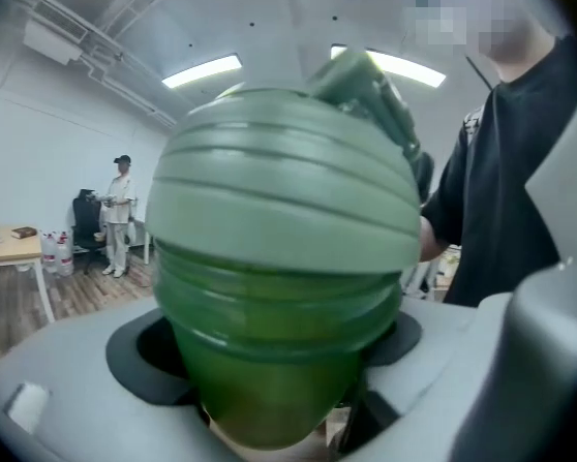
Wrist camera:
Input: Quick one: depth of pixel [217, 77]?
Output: 78.1 inches
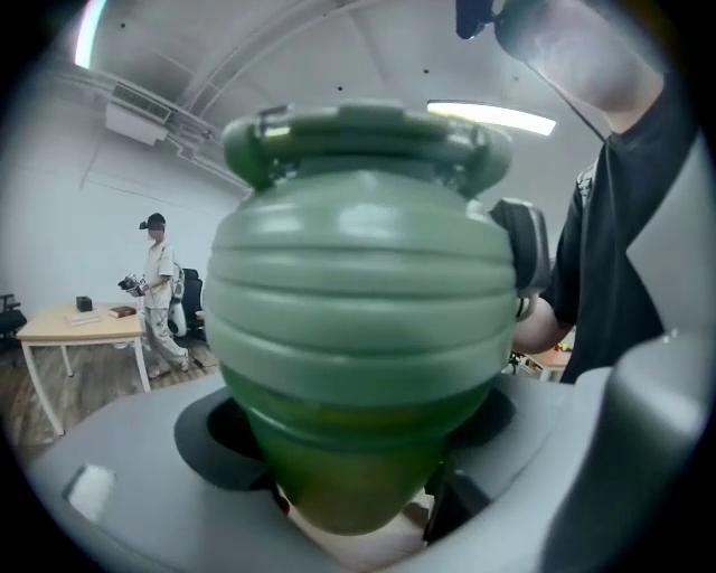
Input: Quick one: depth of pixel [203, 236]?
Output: 92.3 inches
